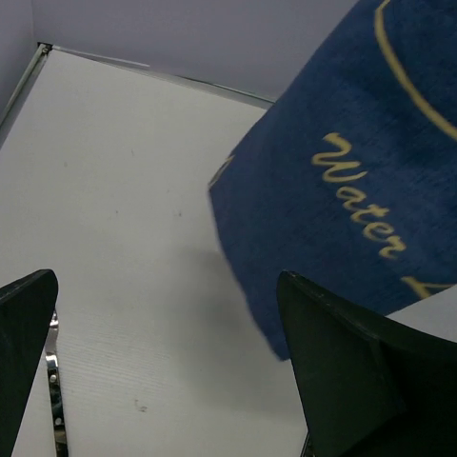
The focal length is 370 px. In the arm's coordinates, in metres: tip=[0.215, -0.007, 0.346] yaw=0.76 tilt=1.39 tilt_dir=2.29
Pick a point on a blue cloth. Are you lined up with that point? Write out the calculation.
Blue cloth: at (354, 189)
Where the gripper would land if lowered vertically: (119, 382)
Offset right in the image ≈ 0.118 m
Offset up in the image ≈ 0.077 m
Image right, in the arm's axes = (cos(yaw), sin(yaw)) = (cos(0.76), sin(0.76)) = (0.725, 0.689)
Image up, in the arm's axes = (-sin(yaw), cos(yaw)) = (-0.689, 0.725)
Move = offset right · image right + offset up · image up = 0.118 · (0.725, 0.689) + 0.077 · (-0.689, 0.725) = (0.032, 0.137) m
New position = tip + move = (0.215, -0.007) + (0.032, 0.137) = (0.247, 0.130) m
Length of the move = √(0.032² + 0.137²) = 0.141 m
Lined up (within 0.02 m)? 0.141 ≥ 0.02, so no
